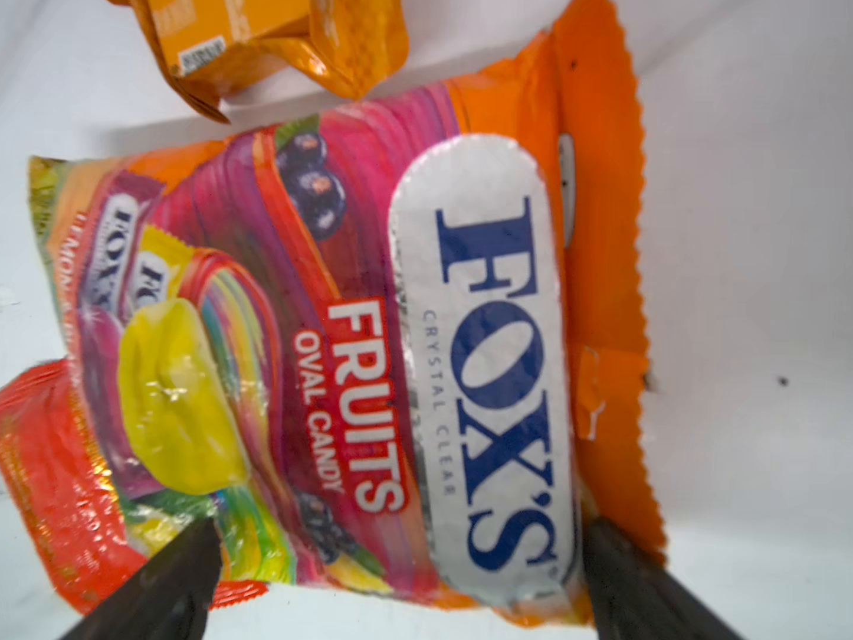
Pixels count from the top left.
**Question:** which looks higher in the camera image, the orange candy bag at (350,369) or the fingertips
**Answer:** the orange candy bag at (350,369)

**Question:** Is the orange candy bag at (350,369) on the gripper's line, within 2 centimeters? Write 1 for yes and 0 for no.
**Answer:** 0

